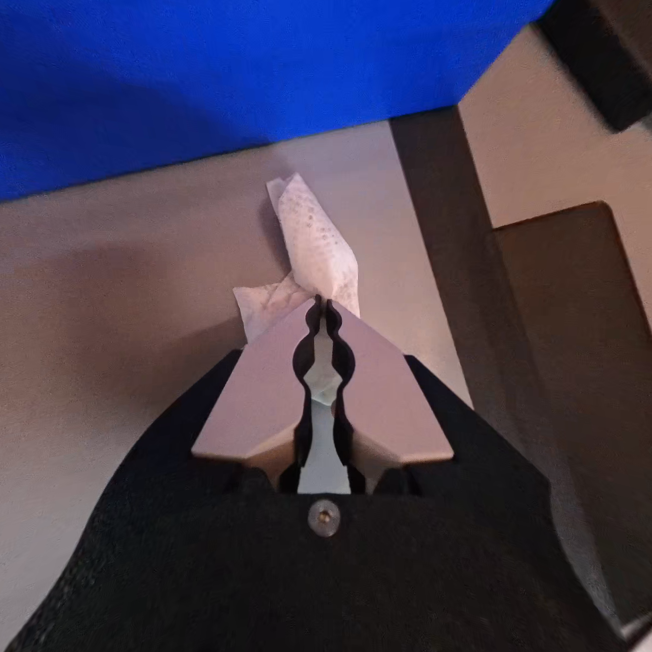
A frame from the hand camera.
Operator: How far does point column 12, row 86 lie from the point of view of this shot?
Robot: 8.5 cm
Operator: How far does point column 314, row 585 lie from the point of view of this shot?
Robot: 4.2 cm
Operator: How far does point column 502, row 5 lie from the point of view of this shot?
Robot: 10.9 cm
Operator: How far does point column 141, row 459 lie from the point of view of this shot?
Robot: 6.2 cm
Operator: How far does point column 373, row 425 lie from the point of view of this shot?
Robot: 7.1 cm
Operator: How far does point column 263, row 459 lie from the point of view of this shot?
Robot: 6.5 cm
